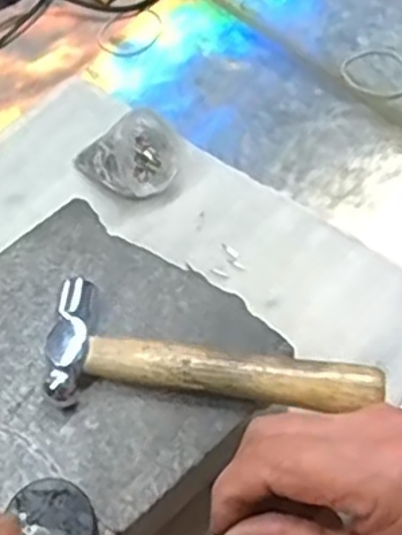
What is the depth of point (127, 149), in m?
0.476
